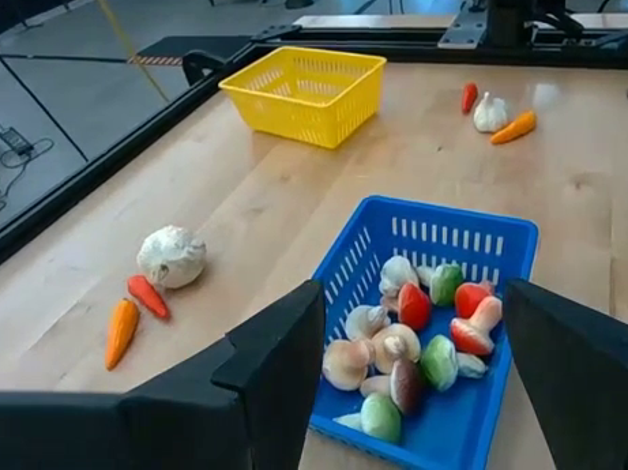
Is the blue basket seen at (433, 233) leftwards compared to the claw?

no

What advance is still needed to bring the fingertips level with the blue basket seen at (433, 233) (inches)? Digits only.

6.9

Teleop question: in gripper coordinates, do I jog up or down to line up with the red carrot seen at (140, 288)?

down

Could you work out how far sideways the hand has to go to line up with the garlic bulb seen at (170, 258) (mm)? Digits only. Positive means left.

156

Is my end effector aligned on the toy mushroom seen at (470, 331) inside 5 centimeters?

no

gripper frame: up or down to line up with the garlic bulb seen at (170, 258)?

down

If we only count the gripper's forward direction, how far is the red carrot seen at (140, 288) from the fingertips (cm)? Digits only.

19.4

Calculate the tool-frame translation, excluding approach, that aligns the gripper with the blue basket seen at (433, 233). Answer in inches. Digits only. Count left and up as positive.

[-1.1, -1.8]

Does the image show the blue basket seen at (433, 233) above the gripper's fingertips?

yes

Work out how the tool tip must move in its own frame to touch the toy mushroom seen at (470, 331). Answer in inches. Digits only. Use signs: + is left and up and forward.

[-1.7, -3.3, 4.6]

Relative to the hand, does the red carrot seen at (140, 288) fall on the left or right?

left

